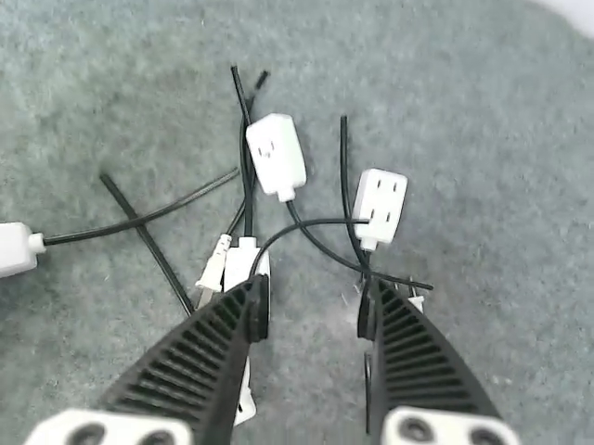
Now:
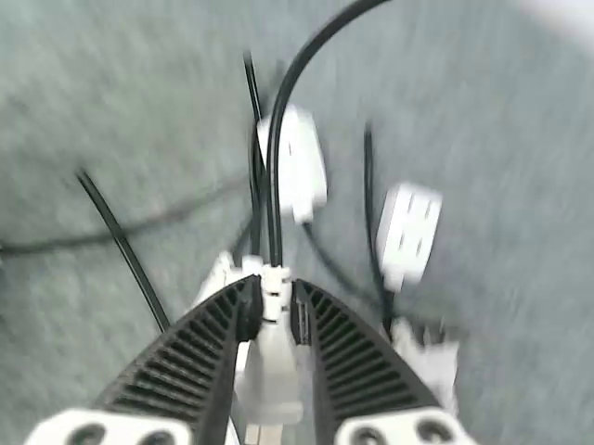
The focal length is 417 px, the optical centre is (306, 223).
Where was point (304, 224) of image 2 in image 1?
[288, 202]
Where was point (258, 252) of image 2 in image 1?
[251, 232]
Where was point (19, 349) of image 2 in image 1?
[69, 315]
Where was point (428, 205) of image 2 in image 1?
[395, 184]
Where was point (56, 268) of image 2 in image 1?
[91, 252]
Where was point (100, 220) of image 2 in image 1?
[122, 213]
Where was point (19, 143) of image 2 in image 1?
[54, 155]
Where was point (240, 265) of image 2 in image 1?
[238, 244]
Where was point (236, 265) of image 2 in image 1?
[234, 243]
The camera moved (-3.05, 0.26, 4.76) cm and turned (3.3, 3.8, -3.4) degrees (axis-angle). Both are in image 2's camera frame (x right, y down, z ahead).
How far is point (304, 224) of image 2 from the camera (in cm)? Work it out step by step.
Match in image 1: (288, 202)
Lens distortion: small
Corrected for the turn = (288, 202) rotated by (-3.3, -3.8, 3.4) degrees = (261, 224)
Parallax in x = 261 - 304 = -43 px
Pixels from centre = 261 - 306 = -45 px
Depth = (focal length × move right - pixels from centre × move ahead) / parallax = (417 × (-3.05) - (-45) × 4.76) / (-43) = (-1271.85 - (-214.2)) / (-43) = -1057.65 / (-43) = 24.6 cm
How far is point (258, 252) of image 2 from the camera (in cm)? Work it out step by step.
Match in image 1: (251, 232)
Lens distortion: small
Corrected for the turn = (251, 232) rotated by (-3.3, -3.8, 3.4) degrees = (221, 252)
Parallax in x = 221 - 258 = -37 px
Pixels from centre = 221 - 306 = -85 px
Depth = (focal length × move right - pixels from centre × move ahead) / parallax = (417 × (-3.05) - (-85) × 4.76) / (-37) = (-1271.85 - (-404.6)) / (-37) = -867.25 / (-37) = 23.4 cm
